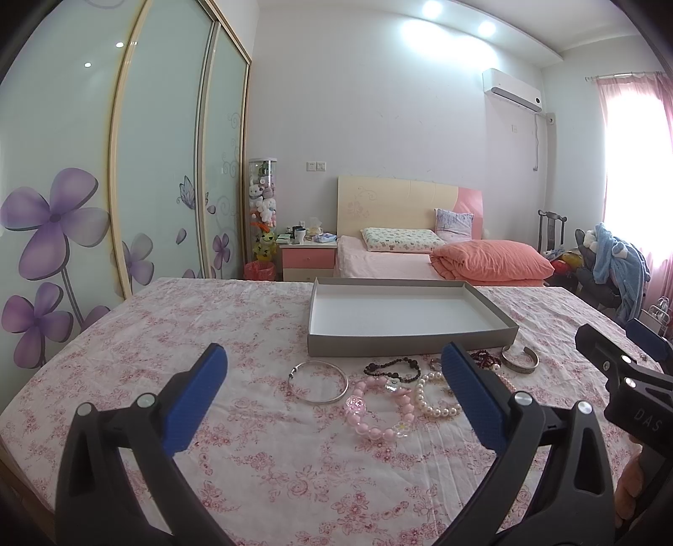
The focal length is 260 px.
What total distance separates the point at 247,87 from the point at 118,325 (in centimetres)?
243.1

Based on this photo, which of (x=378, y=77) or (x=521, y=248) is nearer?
(x=521, y=248)

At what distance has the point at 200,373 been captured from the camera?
7.9 centimetres

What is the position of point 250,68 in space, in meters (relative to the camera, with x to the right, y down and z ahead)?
(-0.821, -1.995, 1.812)

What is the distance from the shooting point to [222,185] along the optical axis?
173.7 cm

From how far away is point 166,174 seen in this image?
3.391ft

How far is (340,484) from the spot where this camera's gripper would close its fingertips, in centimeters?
13.6

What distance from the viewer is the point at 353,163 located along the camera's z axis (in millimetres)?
2196

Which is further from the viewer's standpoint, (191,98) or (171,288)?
(191,98)

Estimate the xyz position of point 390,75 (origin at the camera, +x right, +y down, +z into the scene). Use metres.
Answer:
(0.524, -1.912, 1.905)

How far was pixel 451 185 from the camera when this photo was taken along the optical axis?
2274mm

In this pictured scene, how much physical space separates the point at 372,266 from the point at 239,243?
1.295m

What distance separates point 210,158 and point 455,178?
2.194 m

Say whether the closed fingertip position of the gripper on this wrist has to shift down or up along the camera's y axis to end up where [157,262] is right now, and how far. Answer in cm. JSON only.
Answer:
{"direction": "up", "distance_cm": 9.1}

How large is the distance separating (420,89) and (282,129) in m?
1.407

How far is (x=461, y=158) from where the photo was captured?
219.5 cm

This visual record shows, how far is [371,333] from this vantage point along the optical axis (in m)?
0.379

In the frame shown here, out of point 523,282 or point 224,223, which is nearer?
point 523,282

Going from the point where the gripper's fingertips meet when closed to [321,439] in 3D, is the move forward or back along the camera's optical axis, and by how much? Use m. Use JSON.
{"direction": "forward", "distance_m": 0.073}

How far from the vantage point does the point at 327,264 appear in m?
2.107

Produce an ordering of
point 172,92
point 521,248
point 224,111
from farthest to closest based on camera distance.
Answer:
1. point 224,111
2. point 521,248
3. point 172,92

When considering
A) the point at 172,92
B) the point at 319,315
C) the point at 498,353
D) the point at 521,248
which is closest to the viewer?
the point at 498,353

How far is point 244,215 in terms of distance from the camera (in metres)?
2.290

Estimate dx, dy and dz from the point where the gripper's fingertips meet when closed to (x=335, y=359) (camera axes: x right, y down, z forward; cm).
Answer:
(-0.1, 7.6, 19.1)

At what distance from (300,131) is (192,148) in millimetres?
1125

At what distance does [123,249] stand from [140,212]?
200 mm

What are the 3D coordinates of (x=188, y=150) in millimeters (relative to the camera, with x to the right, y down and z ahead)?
(-854, -720, 1201)
